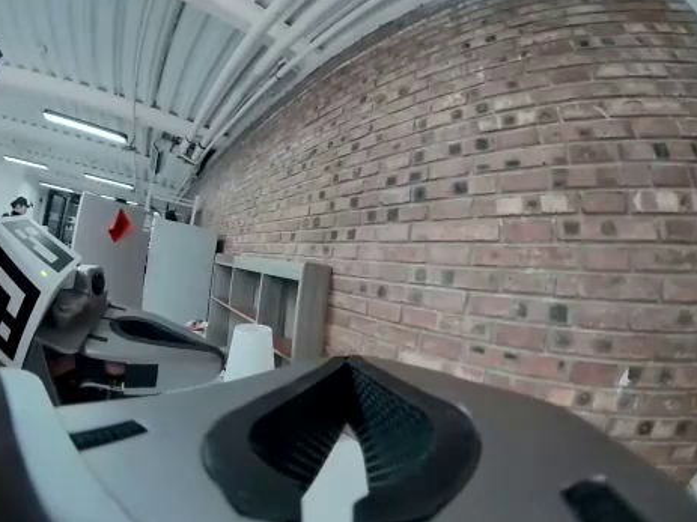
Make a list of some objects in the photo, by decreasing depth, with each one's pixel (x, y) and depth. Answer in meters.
1. white partition panel: [181, 254]; 1.406 m
2. gray wooden cubby shelf: [286, 297]; 0.936 m
3. white lampshade: [250, 352]; 0.589 m

